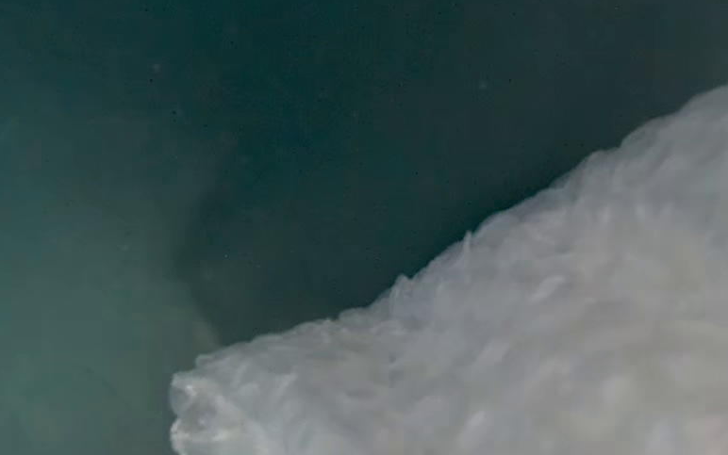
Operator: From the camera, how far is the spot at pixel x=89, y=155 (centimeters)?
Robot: 12.4
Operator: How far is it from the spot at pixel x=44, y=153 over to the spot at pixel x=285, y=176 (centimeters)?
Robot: 4.1
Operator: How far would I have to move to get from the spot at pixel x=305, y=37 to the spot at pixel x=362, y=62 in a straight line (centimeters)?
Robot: 1.0
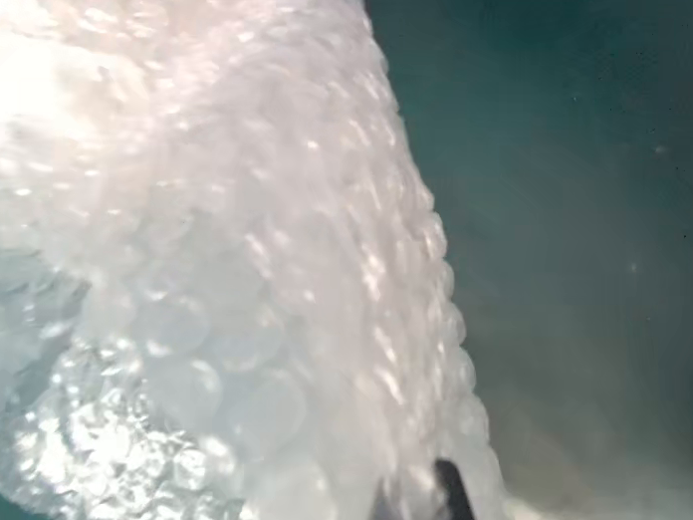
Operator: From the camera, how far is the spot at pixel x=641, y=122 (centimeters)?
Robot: 15.3
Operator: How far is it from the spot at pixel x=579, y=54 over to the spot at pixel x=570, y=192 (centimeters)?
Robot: 3.4
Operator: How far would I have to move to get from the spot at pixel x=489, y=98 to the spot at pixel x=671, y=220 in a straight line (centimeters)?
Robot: 5.8
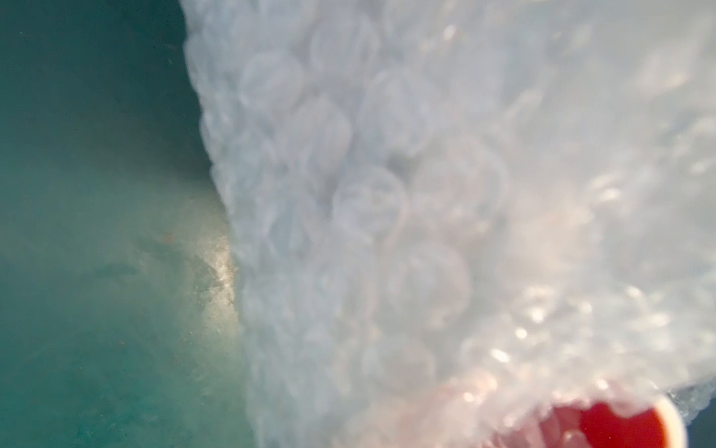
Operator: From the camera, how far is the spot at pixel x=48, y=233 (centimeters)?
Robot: 11.1
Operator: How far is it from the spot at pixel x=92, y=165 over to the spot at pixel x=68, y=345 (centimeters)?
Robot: 8.2
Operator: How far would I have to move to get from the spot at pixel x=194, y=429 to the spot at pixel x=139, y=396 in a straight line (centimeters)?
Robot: 3.5
